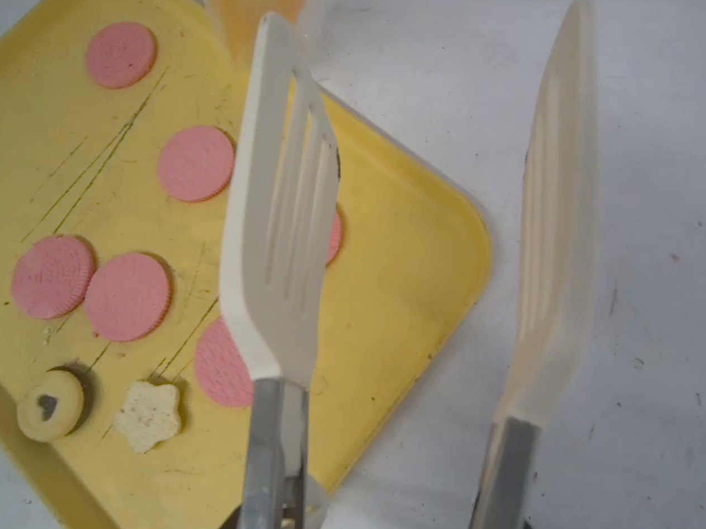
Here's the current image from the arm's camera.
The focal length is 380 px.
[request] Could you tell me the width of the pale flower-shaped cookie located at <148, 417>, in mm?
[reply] Best guess: 30 mm.
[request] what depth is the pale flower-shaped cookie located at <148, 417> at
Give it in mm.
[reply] It's roughly 173 mm from the lens.
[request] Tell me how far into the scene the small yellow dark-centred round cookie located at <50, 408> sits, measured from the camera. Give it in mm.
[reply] Maybe 175 mm.
